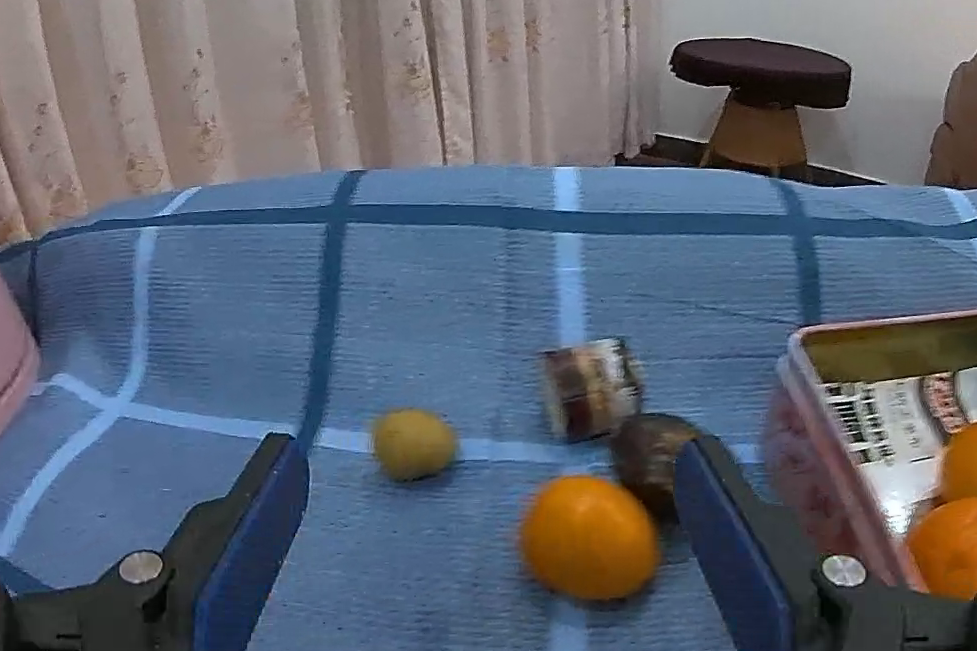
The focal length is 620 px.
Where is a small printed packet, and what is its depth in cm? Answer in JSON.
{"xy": [590, 392], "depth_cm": 20.5}
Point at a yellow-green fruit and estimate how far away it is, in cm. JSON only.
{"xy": [416, 445], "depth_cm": 20.1}
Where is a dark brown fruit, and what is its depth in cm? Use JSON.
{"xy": [655, 457], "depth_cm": 17.4}
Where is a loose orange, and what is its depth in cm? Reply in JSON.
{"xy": [590, 550], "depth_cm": 15.3}
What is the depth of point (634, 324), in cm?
24.4
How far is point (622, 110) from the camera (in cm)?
222.2
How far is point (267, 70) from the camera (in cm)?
103.9
